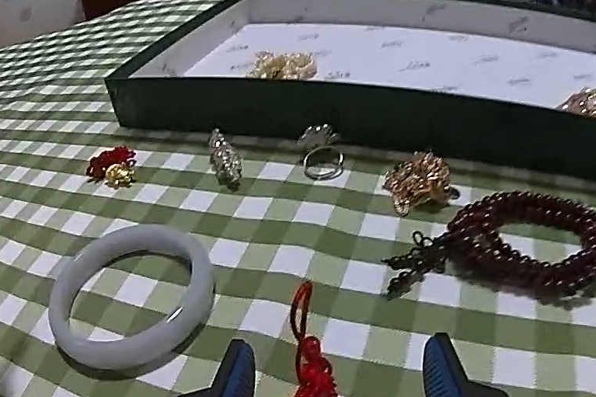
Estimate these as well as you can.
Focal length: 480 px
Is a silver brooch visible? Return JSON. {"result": true}
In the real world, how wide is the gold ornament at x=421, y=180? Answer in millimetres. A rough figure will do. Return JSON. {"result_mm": 29}
